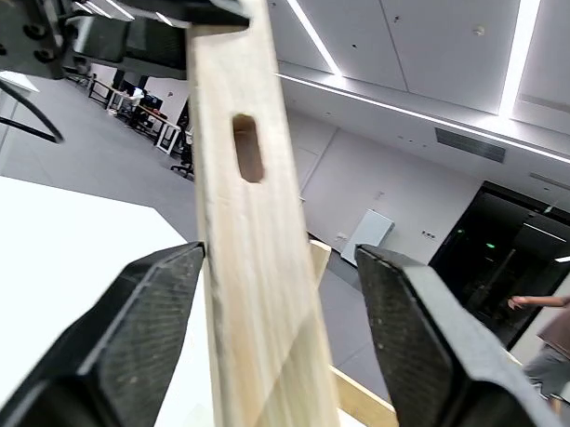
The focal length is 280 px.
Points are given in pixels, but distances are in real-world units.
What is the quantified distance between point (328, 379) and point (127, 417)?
0.076 meters

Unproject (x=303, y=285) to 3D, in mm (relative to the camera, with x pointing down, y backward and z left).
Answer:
(30, -114, -8)

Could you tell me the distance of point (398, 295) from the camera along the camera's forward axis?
0.227 ft

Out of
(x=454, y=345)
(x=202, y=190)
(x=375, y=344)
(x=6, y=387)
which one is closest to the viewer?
(x=454, y=345)

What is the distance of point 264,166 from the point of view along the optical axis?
0.125m

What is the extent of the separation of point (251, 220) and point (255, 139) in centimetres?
4.1

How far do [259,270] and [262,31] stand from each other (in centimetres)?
12.3

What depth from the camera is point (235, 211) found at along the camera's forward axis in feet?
0.369

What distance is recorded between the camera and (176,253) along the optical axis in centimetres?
8.5

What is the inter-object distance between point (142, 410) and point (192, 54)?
14.2cm

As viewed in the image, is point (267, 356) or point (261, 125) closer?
point (267, 356)

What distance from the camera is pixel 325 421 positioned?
0.104 metres

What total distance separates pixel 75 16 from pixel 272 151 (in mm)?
127

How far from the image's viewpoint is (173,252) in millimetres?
84

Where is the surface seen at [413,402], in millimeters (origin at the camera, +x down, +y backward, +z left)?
(44, -63, -30)

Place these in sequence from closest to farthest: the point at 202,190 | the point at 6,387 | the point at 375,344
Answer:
the point at 375,344 < the point at 202,190 < the point at 6,387

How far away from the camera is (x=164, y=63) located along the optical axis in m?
0.155

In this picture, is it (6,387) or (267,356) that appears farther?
(6,387)

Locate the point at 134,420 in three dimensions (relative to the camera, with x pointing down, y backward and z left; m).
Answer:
(0.047, -0.061, 0.034)

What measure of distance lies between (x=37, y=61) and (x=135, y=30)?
0.170 ft

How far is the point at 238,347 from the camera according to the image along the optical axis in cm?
9.5

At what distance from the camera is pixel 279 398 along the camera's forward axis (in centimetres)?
9.7

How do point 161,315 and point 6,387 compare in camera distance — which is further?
point 6,387
